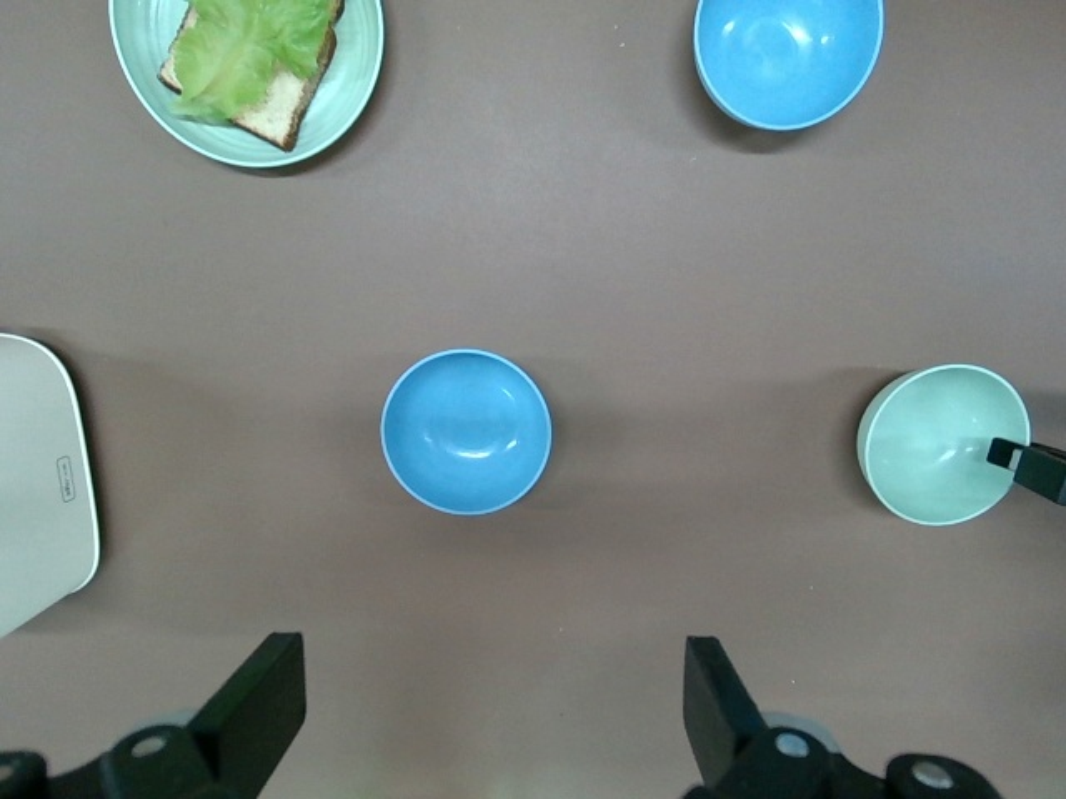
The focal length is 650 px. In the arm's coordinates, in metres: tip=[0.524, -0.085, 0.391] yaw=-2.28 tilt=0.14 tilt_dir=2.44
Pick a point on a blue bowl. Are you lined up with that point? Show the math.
Blue bowl: at (463, 416)
Going straight down, the gripper lands at: (524, 380)
Offset right in the picture ~ -0.053 m
Offset up in the picture ~ -0.035 m
Picture right, in the arm's axes = (cos(yaw), sin(yaw)) = (cos(-2.28), sin(-2.28)) = (-0.651, -0.759)
Picture up, in the arm's axes = (-sin(yaw), cos(yaw)) = (0.759, -0.651)
Move = offset right * picture right + offset up * picture up = -0.053 * (-0.651, -0.759) + (-0.035) * (0.759, -0.651) = (0.008, 0.063) m
Goal = tip + move = (0.524, -0.085) + (0.008, 0.063) = (0.532, -0.022) m
Distance to move = sqrt(0.008**2 + 0.063**2) = 0.064 m
Lined up (within 0.02 m)? 0.064 >= 0.02, so no
